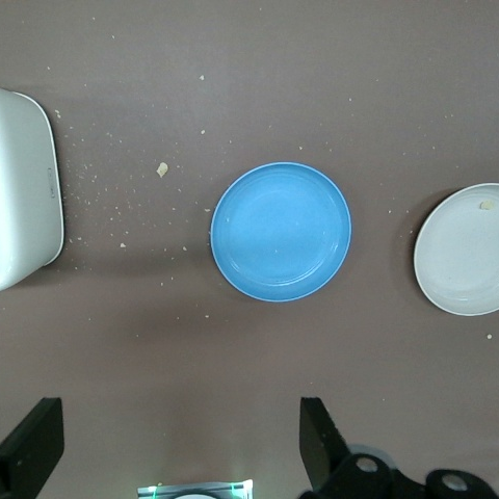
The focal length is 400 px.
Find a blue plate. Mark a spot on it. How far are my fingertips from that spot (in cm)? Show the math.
Where the fingertips would meet: pixel (182, 406), depth ≈ 16.4 cm
Blue plate: pixel (282, 229), depth ≈ 58.4 cm
Ahead = object depth - fingertip depth = 58.4 - 16.4 = 42.0 cm
Right of the fingertips ≈ 11.8 cm
Down from the fingertips ≈ -9.8 cm
Total distance = √(ahead² + right² + down²) = √(42.0² + 11.8² + (-9.8)²) = 44.7 cm
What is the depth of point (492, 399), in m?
0.667
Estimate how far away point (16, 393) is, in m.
0.628
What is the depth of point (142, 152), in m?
0.555
